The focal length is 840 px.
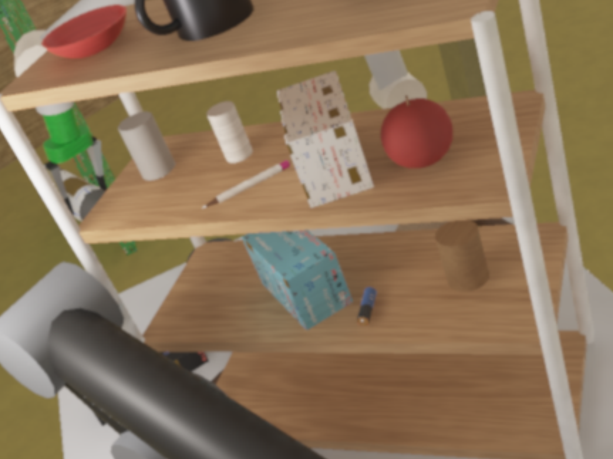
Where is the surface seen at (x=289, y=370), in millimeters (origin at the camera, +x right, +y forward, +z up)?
(-24, 1192, -200)

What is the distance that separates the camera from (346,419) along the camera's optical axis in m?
1.08

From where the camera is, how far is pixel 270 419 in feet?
3.69

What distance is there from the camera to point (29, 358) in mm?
844

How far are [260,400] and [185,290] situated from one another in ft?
0.62

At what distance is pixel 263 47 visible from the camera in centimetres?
74.0

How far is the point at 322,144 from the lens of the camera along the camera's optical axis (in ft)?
2.64

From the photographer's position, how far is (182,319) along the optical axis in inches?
41.95

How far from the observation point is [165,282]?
4.937 ft

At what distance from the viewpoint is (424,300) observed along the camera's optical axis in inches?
37.42

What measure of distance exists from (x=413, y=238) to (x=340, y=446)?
0.918 ft

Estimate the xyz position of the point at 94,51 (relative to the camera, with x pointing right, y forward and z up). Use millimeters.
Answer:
(-217, 862, 181)
